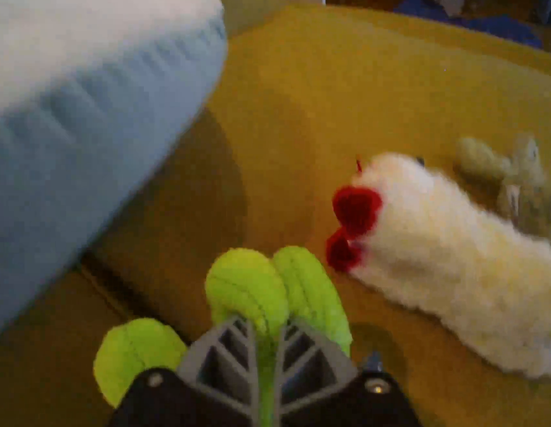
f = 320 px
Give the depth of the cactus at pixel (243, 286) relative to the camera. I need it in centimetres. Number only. 11.0
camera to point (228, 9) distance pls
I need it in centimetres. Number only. 52.0
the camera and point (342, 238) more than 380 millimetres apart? nope
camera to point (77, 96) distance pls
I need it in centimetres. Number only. 11.2
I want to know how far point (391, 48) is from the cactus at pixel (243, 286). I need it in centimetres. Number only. 42.7
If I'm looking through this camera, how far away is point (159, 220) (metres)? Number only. 0.258
